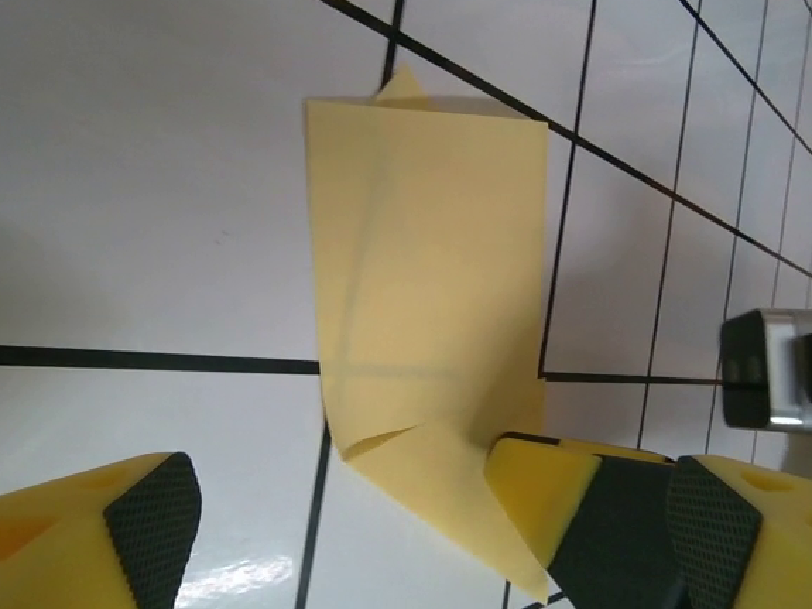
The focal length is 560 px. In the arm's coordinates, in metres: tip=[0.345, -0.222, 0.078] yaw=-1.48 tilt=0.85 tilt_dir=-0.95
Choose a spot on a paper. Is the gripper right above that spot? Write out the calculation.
Paper: pixel (425, 195)
Spot straight below the gripper: (245, 395)
Gap right in the image ≈ 0.061 m
Gap up in the image ≈ 0.054 m
Image right, in the arm's axes = (cos(yaw), sin(yaw)) = (cos(-1.48), sin(-1.48)) = (0.091, -0.996)
Image up, in the arm's axes = (-sin(yaw), cos(yaw)) = (0.996, 0.091)
Move = gap right · image right + gap up · image up = 0.061 · (0.091, -0.996) + 0.054 · (0.996, 0.091) = (0.059, -0.056) m
Target = tip + move = (0.345, -0.222) + (0.059, -0.056) = (0.404, -0.278) m
Distance to move = √(0.059² + (-0.056)²) = 0.081 m
Lined up (within 0.02 m)? 0.081 ≥ 0.02, so no
